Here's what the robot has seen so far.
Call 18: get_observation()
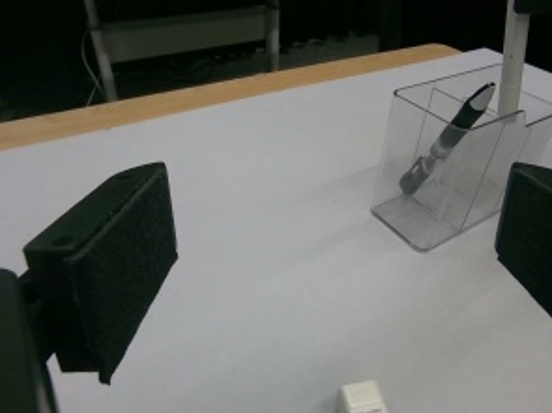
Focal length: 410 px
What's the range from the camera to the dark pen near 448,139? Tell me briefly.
Looks like 23.3 cm.
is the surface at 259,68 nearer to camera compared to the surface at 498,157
no
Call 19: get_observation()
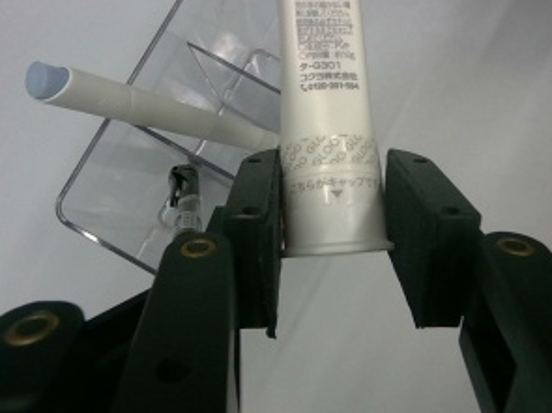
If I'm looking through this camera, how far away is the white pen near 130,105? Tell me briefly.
Depth: 14.1 cm.
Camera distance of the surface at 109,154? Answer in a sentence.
That's 15.8 cm.
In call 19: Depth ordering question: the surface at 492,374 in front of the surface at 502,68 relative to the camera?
yes
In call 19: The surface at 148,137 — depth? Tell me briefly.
25.3 cm from the camera.
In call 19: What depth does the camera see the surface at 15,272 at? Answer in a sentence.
The surface at 15,272 sits about 25.6 cm away.
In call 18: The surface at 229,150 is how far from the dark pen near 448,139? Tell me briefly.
Just about 21.9 cm.
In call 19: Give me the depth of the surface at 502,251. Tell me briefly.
Estimated at 7.1 cm.
